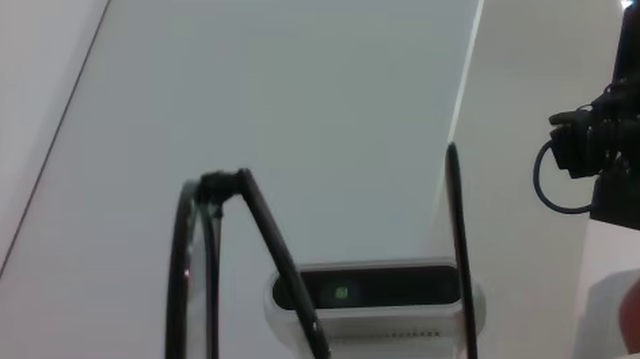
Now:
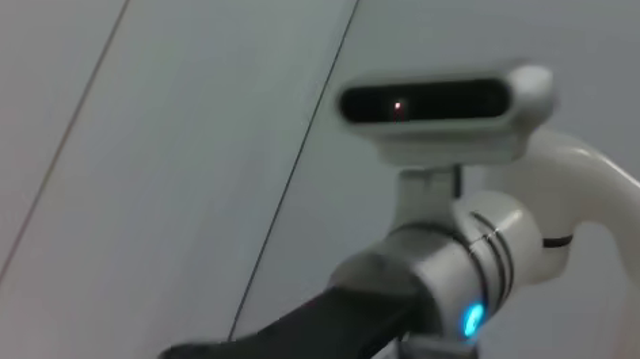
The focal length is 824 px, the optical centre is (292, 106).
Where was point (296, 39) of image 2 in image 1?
[32, 44]
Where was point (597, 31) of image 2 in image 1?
[368, 41]
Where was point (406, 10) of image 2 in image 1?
[165, 13]
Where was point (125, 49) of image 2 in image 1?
out of view
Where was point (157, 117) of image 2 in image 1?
out of view
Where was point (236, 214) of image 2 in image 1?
out of view
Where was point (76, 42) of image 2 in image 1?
out of view
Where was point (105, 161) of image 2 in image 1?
out of view
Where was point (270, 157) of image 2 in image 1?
out of view
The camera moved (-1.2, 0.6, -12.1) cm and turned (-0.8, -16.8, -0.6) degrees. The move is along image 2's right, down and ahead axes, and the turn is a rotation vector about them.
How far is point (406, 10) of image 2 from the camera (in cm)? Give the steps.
Match in image 1: (165, 13)
Lens distortion: small
Corrected for the turn = (165, 13) rotated by (0.8, 16.8, 0.6) degrees = (409, 1)
Shift in y = 1 − 10 = -9 px, too small to triangulate
Depth ≈ 101.2 cm
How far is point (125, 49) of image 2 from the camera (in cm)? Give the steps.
Match in image 1: out of view, so can't triangulate
Depth ≈ 68.9 cm
